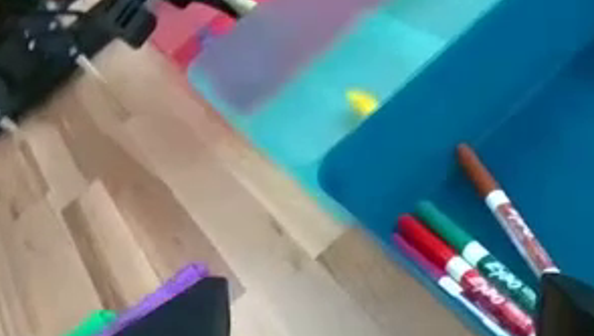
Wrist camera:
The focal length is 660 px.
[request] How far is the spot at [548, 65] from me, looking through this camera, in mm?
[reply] Around 398 millimeters
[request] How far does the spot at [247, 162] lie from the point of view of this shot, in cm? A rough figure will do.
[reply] Around 50 centimeters
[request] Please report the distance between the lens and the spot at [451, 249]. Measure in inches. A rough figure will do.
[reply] Around 14 inches
